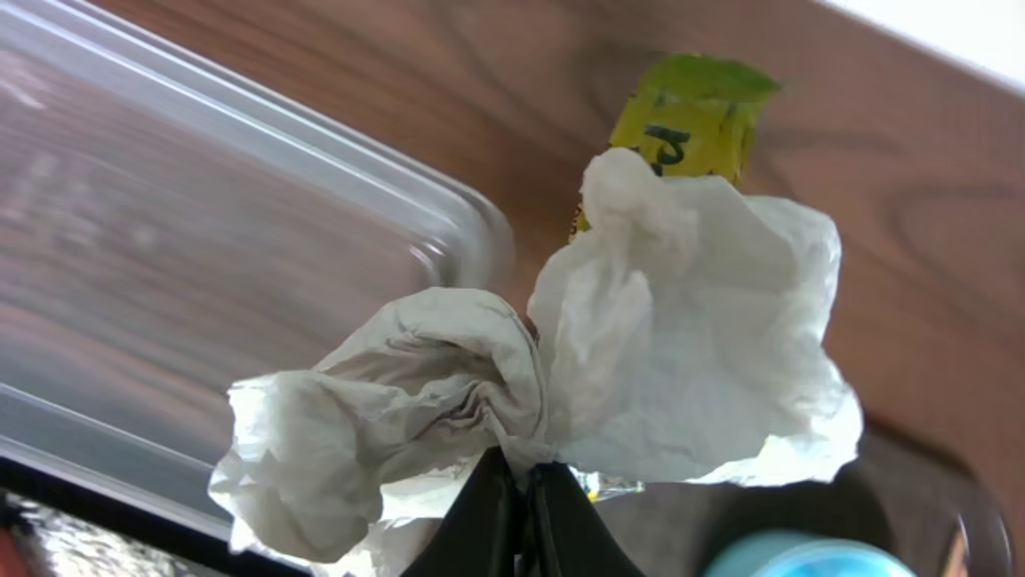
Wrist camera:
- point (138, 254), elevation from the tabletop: 0 cm
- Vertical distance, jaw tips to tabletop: 17 cm
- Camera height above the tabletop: 27 cm
